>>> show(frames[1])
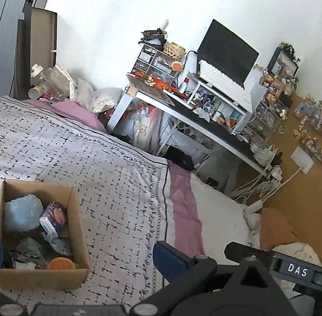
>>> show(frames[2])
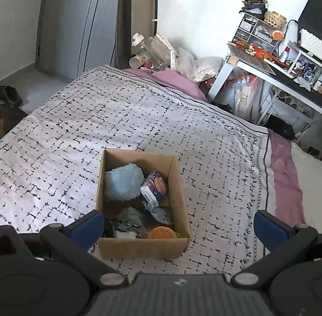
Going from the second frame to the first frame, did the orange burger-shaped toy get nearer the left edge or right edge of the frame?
left edge
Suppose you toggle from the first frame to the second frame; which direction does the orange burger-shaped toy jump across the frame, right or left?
right
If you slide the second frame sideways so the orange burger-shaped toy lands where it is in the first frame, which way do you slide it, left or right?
left
